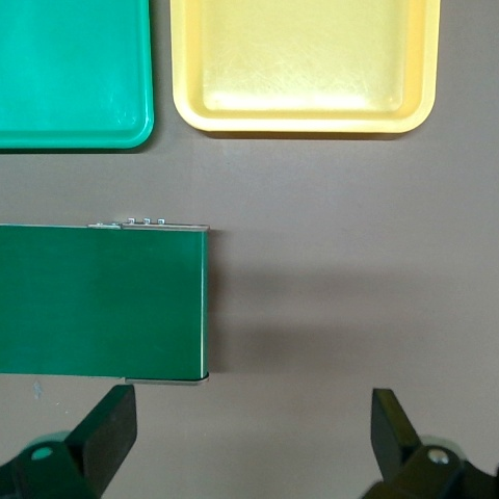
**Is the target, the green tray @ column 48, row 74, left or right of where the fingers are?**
My answer: left.

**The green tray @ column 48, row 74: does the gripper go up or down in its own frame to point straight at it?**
Shift up.

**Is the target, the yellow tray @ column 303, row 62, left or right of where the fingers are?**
My answer: right.

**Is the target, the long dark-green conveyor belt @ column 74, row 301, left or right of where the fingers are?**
My answer: left.

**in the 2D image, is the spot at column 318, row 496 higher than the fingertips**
No.

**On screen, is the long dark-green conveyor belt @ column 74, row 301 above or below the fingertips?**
In the picture, the long dark-green conveyor belt @ column 74, row 301 is above the fingertips.

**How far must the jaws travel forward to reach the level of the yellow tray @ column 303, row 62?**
Approx. 28.8 cm.

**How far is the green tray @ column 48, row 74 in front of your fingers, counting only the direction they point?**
Roughly 29.2 cm.

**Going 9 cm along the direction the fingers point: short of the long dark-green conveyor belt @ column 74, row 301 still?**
Yes

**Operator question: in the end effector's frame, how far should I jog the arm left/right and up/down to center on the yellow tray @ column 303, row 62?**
Move 3.3 cm right and 22.7 cm up.

